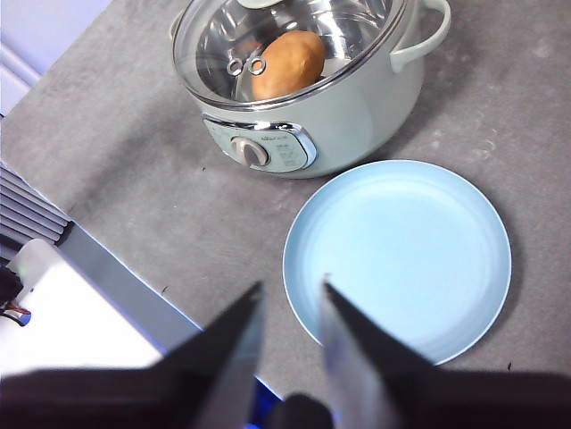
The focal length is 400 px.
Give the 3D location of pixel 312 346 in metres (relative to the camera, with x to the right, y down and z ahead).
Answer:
(0.019, 0.124, 0.374)

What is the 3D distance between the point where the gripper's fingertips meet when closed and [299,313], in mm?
250

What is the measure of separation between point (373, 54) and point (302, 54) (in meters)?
0.096

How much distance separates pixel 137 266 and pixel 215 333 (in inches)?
16.82

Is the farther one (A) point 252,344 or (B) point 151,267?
(B) point 151,267

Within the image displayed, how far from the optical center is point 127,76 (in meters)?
0.666

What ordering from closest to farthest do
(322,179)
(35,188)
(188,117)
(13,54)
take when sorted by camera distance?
(322,179)
(188,117)
(35,188)
(13,54)

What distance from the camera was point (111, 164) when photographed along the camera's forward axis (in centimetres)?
58.1

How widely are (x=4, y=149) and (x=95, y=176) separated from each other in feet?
0.804

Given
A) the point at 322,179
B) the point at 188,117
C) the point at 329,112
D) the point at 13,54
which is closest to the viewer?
the point at 329,112

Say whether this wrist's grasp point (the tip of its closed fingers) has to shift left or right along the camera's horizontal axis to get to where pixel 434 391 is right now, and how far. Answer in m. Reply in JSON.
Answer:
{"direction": "right", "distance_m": 0.019}

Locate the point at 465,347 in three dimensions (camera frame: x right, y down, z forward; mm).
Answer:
(135, 105, 317)

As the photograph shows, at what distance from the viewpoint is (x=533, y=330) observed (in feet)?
1.057

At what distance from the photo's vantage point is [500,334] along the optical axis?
1.077 ft

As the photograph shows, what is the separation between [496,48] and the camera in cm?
45.0

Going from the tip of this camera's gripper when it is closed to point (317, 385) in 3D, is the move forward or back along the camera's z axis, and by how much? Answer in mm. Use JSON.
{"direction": "forward", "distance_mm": 225}

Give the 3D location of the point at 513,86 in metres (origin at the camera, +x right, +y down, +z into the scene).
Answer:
(0.231, -0.133, 0.423)

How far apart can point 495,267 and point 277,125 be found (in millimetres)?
223

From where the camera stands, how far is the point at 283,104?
0.338 metres

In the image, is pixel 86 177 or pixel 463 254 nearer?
pixel 463 254

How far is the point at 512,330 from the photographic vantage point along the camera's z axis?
0.327m

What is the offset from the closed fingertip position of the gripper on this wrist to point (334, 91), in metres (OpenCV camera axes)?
(0.034, -0.127, 0.200)

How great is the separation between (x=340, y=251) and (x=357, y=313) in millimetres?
299

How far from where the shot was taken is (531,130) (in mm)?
395

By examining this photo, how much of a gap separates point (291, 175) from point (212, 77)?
0.452 feet

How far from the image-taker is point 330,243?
1.340 ft

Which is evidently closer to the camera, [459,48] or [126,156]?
[459,48]
